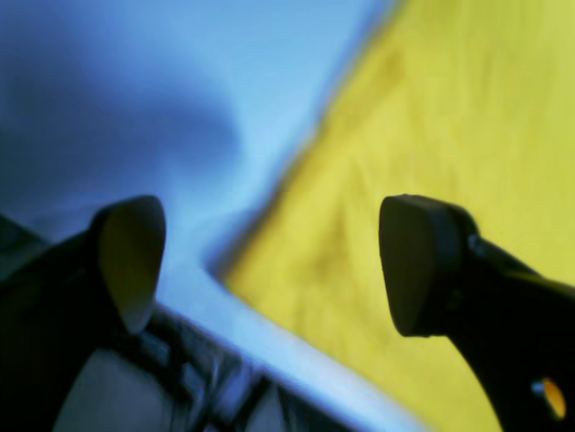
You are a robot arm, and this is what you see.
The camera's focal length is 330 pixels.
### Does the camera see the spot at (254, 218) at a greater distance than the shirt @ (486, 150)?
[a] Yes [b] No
b

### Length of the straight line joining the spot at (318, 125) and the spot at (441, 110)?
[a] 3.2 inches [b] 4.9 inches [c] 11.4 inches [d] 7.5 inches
a

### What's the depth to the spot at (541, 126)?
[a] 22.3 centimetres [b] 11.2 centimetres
a

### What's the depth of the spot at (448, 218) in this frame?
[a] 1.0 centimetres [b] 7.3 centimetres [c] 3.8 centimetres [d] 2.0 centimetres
b

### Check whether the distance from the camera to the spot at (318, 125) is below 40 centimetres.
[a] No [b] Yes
b

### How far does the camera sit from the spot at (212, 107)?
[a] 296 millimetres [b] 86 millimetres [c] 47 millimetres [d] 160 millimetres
d

